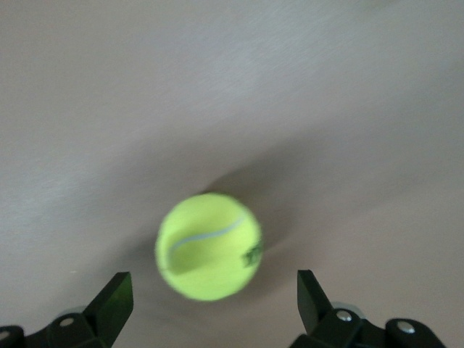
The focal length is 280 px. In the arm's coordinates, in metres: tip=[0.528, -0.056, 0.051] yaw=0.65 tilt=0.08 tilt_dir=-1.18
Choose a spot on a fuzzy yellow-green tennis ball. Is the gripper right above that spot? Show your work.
Fuzzy yellow-green tennis ball: pixel (208, 246)
Spot straight below the gripper: (216, 271)
Error right in the picture ≈ -0.005 m
Error up in the picture ≈ 0.015 m
Picture right, in the arm's axes = (cos(yaw), sin(yaw)) = (cos(0.65), sin(0.65)) = (0.796, 0.605)
Picture up, in the arm's axes = (-sin(yaw), cos(yaw)) = (-0.605, 0.796)
Move = error right × picture right + error up × picture up = -0.005 × (0.796, 0.605) + 0.015 × (-0.605, 0.796) = (-0.013, 0.009) m
Goal = tip + move = (0.528, -0.056) + (-0.013, 0.009) = (0.515, -0.047) m
Length of the move = √((-0.013)² + 0.009²) = 0.016 m
Lined up (within 0.02 m)? 0.016 < 0.02, so yes
